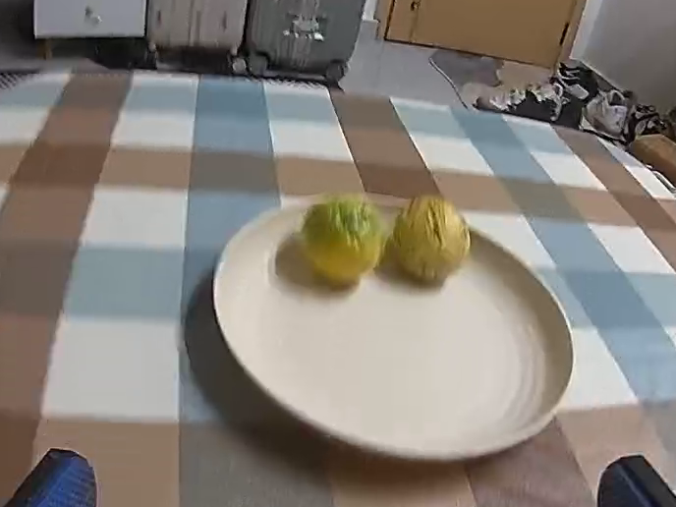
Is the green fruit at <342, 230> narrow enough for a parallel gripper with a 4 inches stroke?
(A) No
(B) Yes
B
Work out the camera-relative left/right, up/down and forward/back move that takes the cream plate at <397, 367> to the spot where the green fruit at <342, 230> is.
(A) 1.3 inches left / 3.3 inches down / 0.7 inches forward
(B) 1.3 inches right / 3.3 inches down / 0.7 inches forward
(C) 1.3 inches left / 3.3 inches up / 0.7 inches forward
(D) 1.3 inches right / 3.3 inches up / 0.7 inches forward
C
